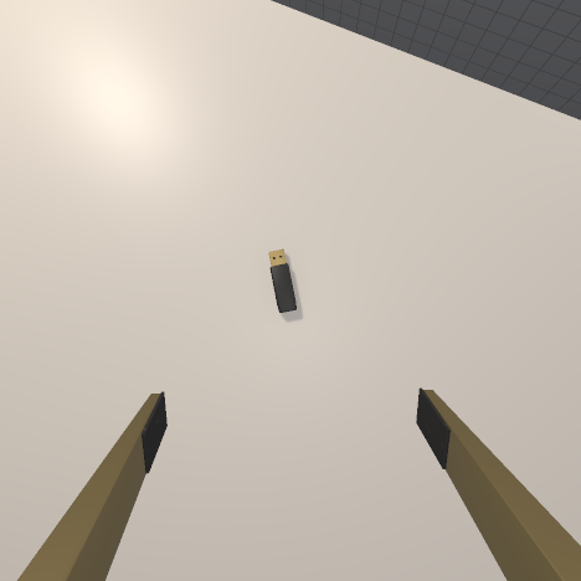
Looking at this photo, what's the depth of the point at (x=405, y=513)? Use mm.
291 mm.
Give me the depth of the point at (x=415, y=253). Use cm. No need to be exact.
32 cm.
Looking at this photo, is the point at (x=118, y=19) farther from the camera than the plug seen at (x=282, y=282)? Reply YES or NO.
YES.
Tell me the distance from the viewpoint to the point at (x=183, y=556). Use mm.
292 mm.
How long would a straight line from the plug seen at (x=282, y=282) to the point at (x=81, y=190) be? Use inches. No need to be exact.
7 in.
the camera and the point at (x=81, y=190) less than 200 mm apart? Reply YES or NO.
NO.
